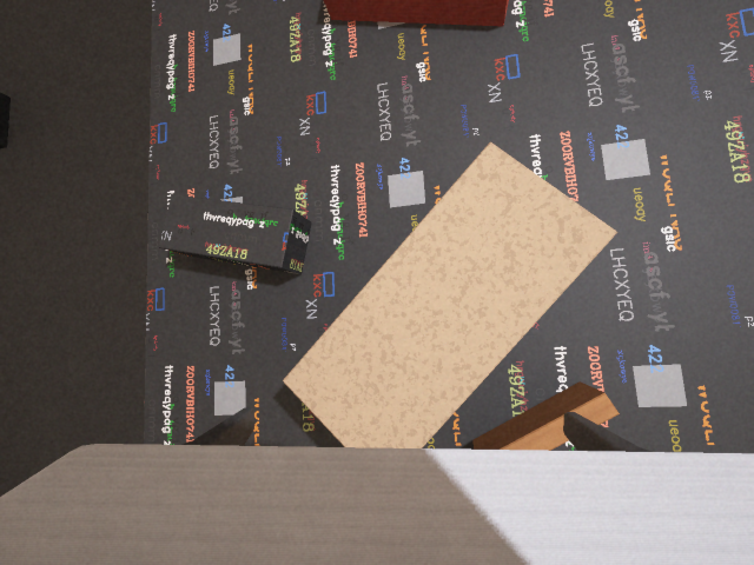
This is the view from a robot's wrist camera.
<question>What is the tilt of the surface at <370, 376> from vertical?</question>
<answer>90 degrees.</answer>
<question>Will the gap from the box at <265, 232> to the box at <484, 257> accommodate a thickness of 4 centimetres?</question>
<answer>Yes.</answer>
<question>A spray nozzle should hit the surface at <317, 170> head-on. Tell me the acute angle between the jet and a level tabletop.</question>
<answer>90 degrees.</answer>
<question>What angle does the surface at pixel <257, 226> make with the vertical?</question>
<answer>90 degrees.</answer>
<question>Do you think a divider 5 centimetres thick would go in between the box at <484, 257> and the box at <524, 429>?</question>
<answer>No.</answer>
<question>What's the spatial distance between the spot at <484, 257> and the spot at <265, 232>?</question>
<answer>17 centimetres.</answer>
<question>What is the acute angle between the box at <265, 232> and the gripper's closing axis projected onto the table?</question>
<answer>10 degrees.</answer>
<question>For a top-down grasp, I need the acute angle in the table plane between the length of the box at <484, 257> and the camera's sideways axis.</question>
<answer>48 degrees.</answer>
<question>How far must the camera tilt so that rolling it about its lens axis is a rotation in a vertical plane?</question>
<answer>76 degrees.</answer>
